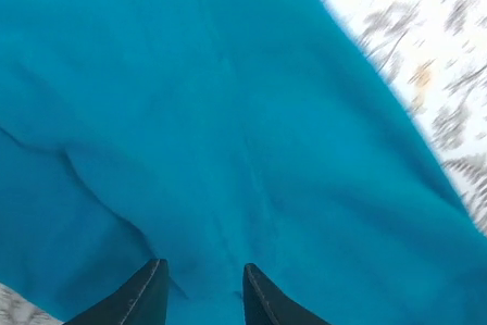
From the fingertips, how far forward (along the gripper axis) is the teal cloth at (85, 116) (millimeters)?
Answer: 46 millimeters
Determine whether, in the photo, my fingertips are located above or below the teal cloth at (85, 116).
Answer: Below
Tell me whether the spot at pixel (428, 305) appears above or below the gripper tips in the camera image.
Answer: Below
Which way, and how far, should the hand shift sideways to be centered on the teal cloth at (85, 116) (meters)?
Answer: Left: 0.043 meters
